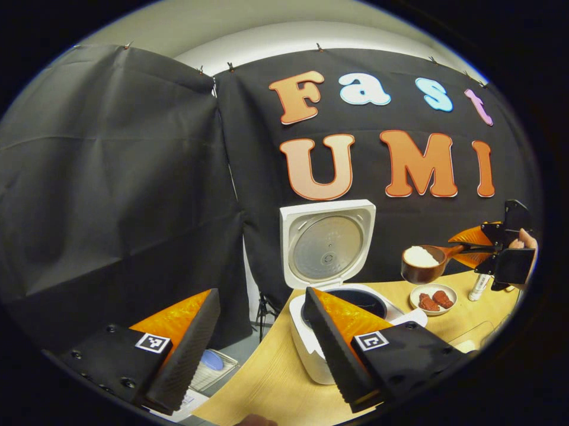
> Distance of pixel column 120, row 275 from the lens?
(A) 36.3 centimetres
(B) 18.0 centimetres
A
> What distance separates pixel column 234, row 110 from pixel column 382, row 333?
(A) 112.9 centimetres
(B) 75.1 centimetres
A
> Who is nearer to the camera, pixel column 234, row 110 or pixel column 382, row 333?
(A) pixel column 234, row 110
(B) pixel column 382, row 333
B
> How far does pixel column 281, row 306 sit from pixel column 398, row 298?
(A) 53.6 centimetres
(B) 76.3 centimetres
B
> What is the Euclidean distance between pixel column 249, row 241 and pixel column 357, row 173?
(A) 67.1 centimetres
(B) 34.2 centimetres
A
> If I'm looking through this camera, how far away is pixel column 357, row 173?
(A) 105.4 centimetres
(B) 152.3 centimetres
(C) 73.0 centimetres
C
